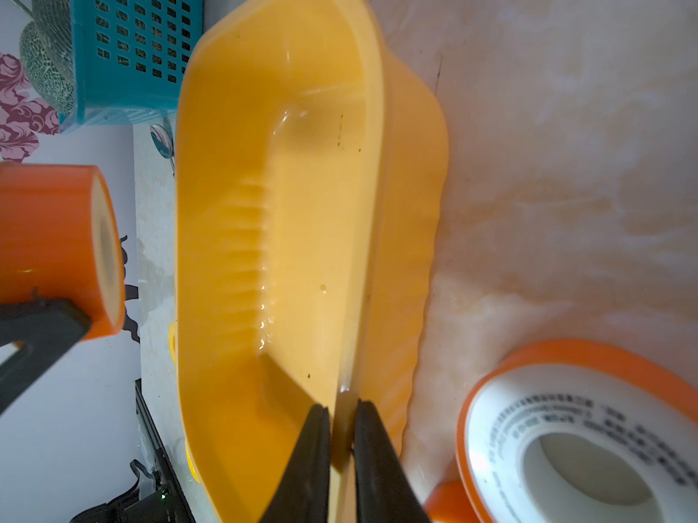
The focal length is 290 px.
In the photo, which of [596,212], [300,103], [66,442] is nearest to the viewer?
[596,212]

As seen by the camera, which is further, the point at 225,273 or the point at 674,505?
the point at 225,273

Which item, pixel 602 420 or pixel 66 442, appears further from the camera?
pixel 66 442

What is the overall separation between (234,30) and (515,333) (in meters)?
0.170

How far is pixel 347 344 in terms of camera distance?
9.4 centimetres

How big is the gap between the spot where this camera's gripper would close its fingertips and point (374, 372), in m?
0.019

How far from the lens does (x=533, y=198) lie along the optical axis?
0.106m

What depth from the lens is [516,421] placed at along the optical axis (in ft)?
0.313

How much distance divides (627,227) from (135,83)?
0.344 meters

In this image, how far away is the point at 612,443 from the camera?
0.081 metres

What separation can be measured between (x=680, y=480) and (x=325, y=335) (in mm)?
151

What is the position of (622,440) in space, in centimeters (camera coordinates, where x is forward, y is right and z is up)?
(7.9, 7.1, -4.3)

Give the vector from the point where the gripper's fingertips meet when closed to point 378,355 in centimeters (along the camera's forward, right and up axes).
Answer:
(1.2, 1.2, 1.6)

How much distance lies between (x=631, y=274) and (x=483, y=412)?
2.38 inches

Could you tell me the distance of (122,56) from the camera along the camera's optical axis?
0.780 ft

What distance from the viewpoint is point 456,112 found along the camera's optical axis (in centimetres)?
12.2

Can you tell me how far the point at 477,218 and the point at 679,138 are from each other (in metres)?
0.056

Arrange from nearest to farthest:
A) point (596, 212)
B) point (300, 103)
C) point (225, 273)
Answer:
point (596, 212)
point (300, 103)
point (225, 273)

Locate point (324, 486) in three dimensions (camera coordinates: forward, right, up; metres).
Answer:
(0.066, -0.005, -0.046)

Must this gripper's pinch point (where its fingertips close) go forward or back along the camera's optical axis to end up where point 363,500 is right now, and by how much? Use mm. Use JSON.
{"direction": "back", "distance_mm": 33}

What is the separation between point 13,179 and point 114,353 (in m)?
0.735

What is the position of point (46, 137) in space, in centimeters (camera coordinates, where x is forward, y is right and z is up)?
(51.5, -55.2, 21.1)

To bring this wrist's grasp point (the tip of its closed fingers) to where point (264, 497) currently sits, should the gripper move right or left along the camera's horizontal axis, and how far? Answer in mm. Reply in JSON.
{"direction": "left", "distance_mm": 51}

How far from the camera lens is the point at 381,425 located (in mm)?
83

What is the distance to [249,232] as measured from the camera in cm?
22.0

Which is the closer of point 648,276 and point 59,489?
point 648,276

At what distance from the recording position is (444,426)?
139mm
